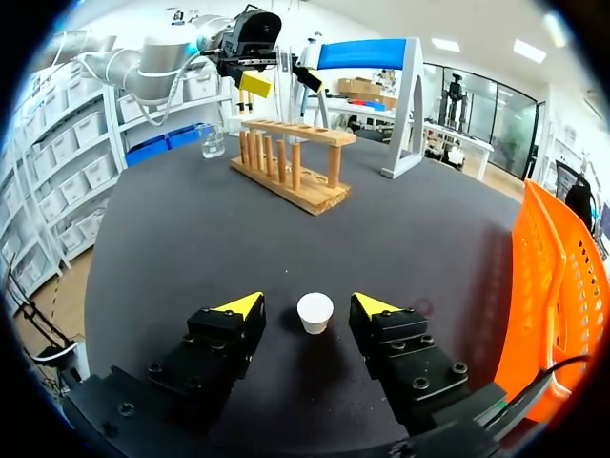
Can you tell me which is farther away, point <385, 74> or the small white stopper at pixel <315, 311>?
Answer: point <385, 74>
Is point <206, 280> further back in the scene than point <386, 315>? Yes or no?
Answer: yes
Ranking point <374, 185> and point <442, 108> by distance from the camera, which comes out farther?
Answer: I'd go with point <442, 108>.
does point <457, 259> sit closer to the lens than point <429, 197> does
Yes or no?
Answer: yes
